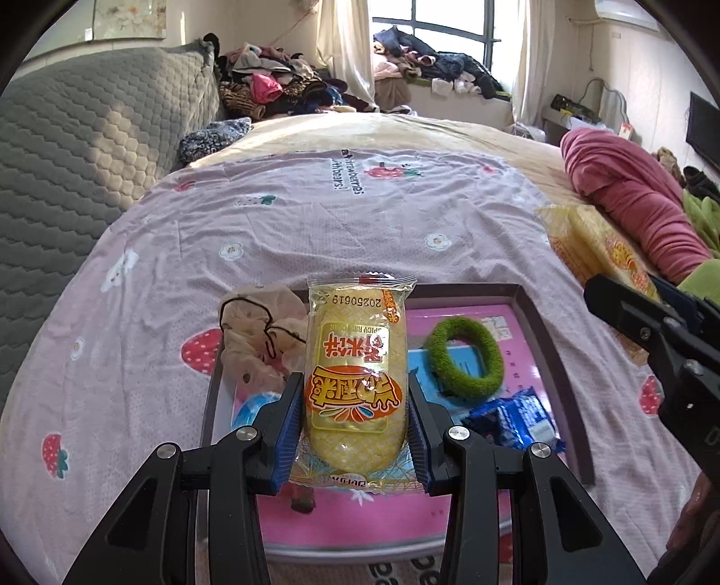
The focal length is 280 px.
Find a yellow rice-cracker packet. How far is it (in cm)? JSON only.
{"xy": [356, 370], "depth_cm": 9.9}
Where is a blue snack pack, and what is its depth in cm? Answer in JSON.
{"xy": [518, 421], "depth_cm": 17.6}
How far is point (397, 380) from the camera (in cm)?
10.1
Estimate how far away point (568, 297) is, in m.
0.29
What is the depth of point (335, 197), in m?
0.43
